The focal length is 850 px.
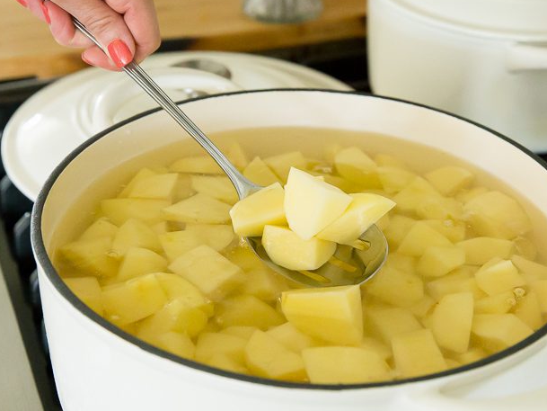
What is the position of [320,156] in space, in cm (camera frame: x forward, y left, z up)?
(64, -3, 4)

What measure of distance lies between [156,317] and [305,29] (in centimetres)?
55

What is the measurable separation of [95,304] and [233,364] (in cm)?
9

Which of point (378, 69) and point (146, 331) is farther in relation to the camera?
point (378, 69)

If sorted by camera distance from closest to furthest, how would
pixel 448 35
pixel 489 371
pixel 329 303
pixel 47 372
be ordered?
pixel 489 371 < pixel 329 303 < pixel 47 372 < pixel 448 35

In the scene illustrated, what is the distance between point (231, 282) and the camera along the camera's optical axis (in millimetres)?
505

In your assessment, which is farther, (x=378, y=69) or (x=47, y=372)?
(x=378, y=69)

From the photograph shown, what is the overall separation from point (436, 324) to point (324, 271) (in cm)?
8

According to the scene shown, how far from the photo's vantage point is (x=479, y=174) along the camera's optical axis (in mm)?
595

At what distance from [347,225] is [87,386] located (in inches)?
6.6

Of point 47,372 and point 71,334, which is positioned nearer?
point 71,334

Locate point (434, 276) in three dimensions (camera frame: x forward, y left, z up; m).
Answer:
(0.52, -0.10, -0.04)

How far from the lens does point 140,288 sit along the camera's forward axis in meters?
0.48

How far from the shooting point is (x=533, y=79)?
725mm

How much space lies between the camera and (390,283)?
0.50m

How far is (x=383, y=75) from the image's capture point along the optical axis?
0.81 m

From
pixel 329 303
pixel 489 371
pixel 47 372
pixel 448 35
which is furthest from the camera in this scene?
pixel 448 35

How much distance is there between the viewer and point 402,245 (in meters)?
0.54

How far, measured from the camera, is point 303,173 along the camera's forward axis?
499 millimetres

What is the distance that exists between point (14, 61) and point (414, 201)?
473mm

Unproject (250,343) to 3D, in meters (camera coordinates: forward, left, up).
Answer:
(0.45, 0.01, -0.07)

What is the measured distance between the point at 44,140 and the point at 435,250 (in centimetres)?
35

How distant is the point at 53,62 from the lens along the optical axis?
870 mm
